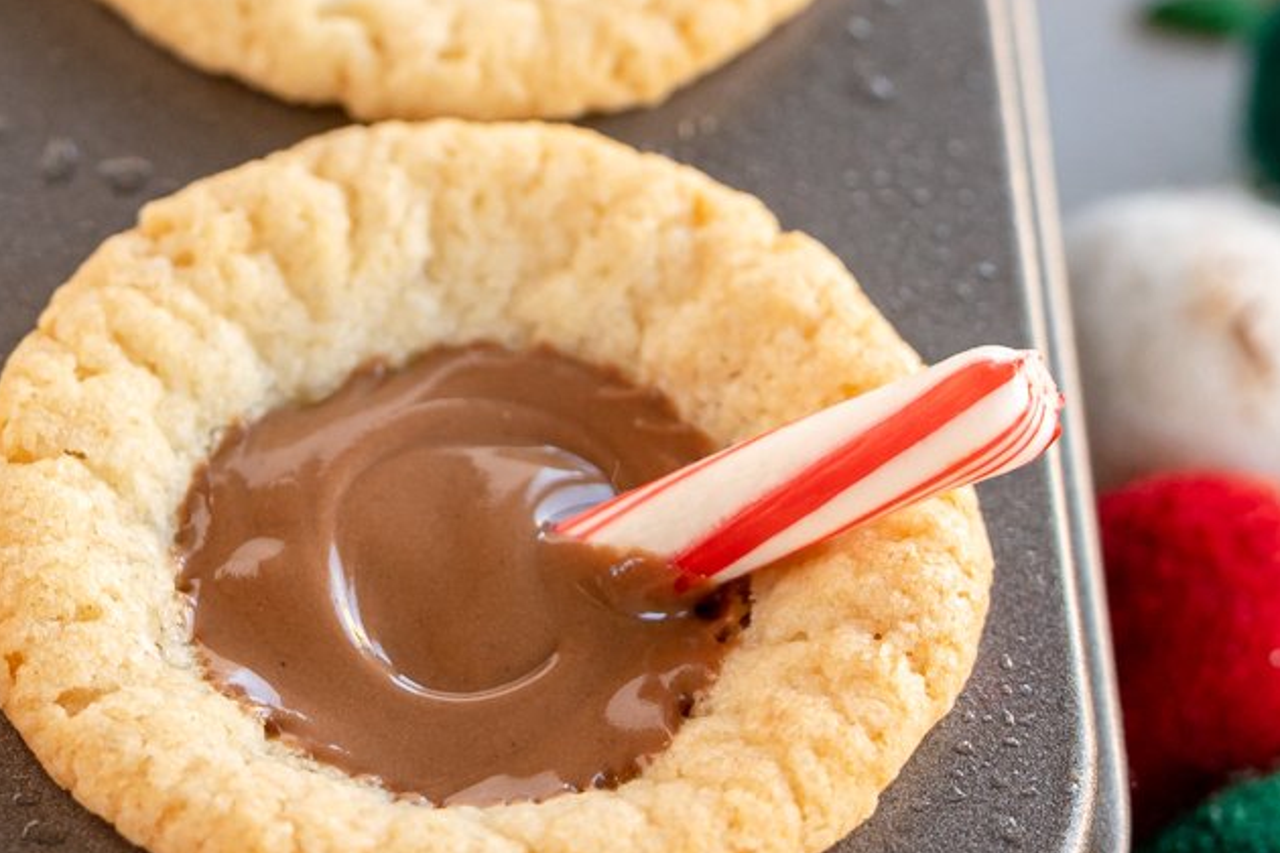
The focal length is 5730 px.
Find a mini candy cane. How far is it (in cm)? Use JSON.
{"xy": [832, 470], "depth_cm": 26.7}
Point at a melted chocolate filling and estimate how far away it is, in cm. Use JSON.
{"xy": [448, 575], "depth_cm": 27.3}
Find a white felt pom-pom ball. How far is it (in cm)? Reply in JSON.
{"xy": [1234, 344], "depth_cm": 30.2}
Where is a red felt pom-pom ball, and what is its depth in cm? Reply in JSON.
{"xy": [1256, 636], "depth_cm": 28.8}
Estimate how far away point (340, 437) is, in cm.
28.0
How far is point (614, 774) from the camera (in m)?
0.268
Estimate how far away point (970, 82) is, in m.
0.297
